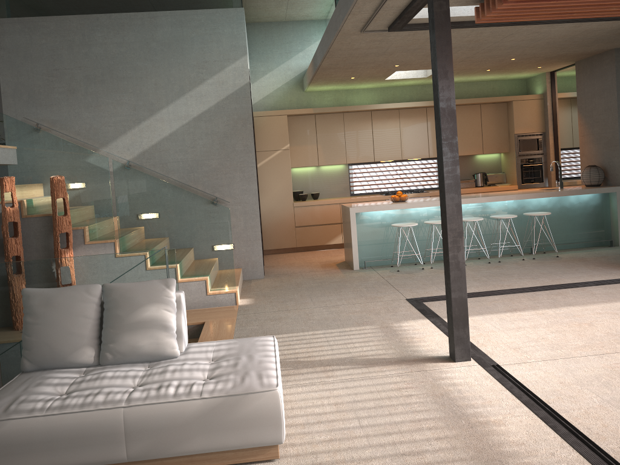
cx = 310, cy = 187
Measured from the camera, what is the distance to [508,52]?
25.2ft

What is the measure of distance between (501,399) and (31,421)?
2.65 m

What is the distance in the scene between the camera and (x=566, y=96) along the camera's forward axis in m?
10.0

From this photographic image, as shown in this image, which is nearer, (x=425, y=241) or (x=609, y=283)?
(x=609, y=283)

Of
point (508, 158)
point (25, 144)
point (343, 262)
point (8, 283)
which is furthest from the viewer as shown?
point (508, 158)

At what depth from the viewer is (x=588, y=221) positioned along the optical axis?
8.15 metres

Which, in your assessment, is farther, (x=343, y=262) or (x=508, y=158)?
(x=508, y=158)

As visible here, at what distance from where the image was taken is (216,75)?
24.3ft

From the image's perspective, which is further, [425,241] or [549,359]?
[425,241]

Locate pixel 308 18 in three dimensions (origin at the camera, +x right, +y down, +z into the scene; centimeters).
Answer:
(-3, -317, 1003)

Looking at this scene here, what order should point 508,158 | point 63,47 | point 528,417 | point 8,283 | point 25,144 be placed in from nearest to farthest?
point 528,417 < point 8,283 < point 25,144 < point 63,47 < point 508,158

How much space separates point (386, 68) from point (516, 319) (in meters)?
4.54

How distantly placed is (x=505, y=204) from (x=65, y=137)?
6.36 metres

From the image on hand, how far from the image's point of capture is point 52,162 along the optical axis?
235 inches

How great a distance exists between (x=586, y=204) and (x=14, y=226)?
7761mm

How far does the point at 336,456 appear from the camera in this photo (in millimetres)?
2795

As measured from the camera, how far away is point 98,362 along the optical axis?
3305 mm

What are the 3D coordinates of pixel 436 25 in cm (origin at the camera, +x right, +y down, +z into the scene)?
(92, -117, 386)

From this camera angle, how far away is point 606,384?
3.45 m

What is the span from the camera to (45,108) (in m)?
7.21

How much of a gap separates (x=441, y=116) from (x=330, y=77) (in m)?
5.07

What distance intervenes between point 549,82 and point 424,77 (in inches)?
95.8

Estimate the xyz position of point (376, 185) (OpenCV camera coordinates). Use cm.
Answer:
(130, -4, 1052)
